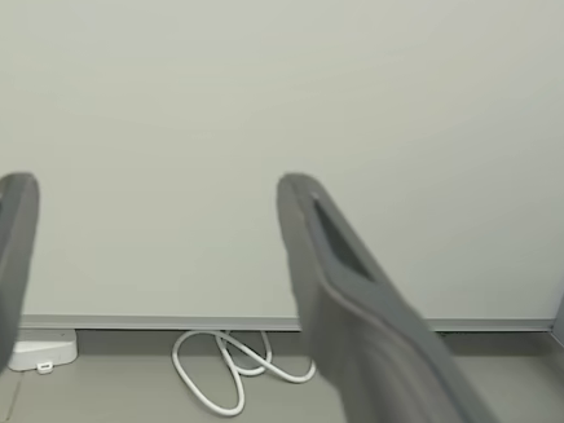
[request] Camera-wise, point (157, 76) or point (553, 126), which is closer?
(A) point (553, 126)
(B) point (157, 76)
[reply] (B)
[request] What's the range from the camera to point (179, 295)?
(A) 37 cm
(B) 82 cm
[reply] (B)
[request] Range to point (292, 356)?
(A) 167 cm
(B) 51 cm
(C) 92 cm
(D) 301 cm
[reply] (C)
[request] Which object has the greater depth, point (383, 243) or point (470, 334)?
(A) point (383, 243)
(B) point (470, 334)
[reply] (B)
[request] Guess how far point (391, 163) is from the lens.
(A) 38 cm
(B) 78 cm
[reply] (B)
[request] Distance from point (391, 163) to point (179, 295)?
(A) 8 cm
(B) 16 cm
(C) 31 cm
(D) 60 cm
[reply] (C)
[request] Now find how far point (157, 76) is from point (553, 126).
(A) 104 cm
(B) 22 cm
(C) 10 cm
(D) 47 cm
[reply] (D)
